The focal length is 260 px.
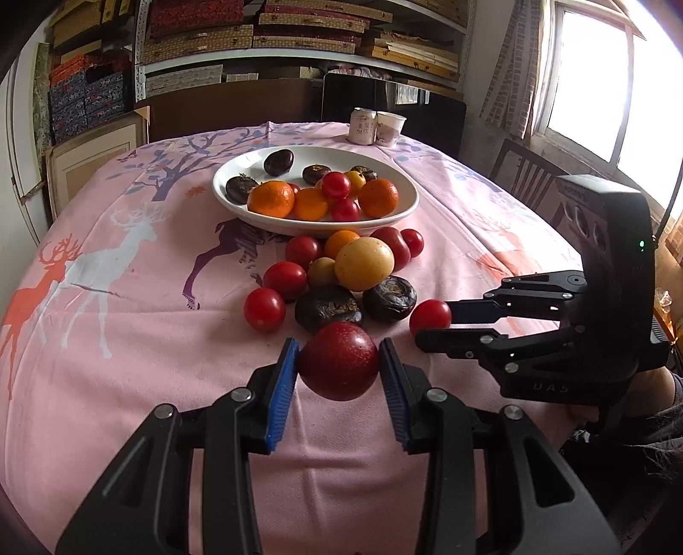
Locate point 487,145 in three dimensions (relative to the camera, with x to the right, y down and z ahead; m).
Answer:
(0.957, -0.866, 1.317)

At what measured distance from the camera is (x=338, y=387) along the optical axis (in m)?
0.106

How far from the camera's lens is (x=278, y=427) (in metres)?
0.074

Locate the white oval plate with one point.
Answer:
(401, 213)

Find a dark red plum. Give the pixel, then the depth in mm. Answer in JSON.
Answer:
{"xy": [338, 367], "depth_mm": 105}

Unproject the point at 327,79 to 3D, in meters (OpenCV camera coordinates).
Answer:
(-0.049, -0.967, 0.988)

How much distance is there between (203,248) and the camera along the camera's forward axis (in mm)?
234

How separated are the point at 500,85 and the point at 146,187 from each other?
1.802 metres

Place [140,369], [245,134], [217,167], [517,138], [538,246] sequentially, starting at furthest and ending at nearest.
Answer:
[517,138] → [245,134] → [217,167] → [538,246] → [140,369]

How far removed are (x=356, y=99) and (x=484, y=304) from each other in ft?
4.311

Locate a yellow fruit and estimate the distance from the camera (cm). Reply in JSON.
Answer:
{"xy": [363, 263], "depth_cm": 17.7}

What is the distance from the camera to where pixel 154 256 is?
0.216 m

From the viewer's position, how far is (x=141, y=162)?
0.416 meters

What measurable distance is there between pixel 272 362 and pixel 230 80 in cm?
137.0

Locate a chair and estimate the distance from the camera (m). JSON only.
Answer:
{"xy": [525, 174], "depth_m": 0.765}

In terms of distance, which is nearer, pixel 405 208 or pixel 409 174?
pixel 405 208

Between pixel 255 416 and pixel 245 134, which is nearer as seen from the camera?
pixel 255 416

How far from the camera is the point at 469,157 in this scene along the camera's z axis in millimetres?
1471

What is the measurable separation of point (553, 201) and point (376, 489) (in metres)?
1.074

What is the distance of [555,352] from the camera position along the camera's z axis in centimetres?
9.9

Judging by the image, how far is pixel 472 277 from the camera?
0.246m
